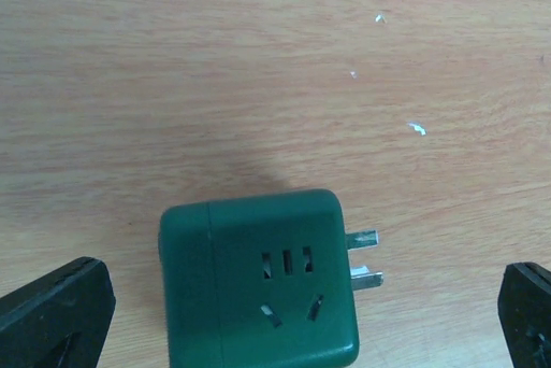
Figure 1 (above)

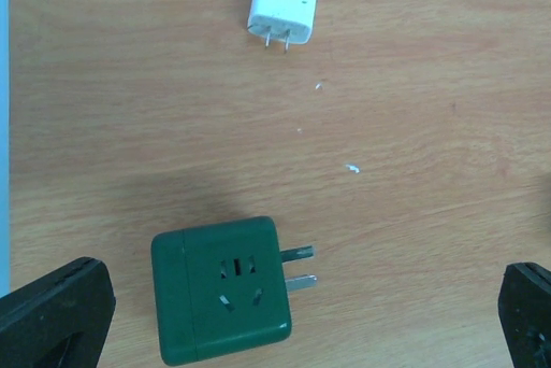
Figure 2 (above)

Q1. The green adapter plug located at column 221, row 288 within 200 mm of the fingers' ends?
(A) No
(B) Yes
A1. B

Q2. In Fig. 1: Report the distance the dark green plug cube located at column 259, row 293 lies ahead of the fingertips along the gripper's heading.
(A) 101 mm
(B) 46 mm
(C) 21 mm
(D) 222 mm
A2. C

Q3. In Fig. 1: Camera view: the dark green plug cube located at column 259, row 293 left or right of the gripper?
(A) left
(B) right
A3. A

